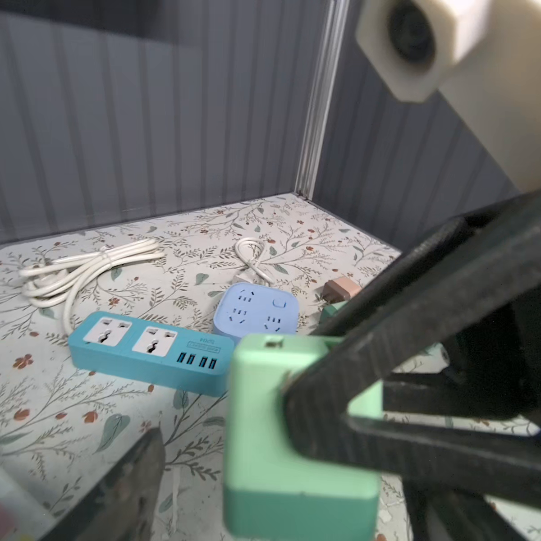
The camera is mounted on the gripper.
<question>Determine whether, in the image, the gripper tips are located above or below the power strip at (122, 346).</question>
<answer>below</answer>
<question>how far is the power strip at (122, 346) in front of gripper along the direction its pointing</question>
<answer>18 centimetres</answer>
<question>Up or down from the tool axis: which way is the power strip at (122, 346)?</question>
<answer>down</answer>
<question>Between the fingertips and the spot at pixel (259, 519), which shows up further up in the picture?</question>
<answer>the fingertips</answer>
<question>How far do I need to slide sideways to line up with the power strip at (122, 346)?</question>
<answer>left by 15 centimetres</answer>
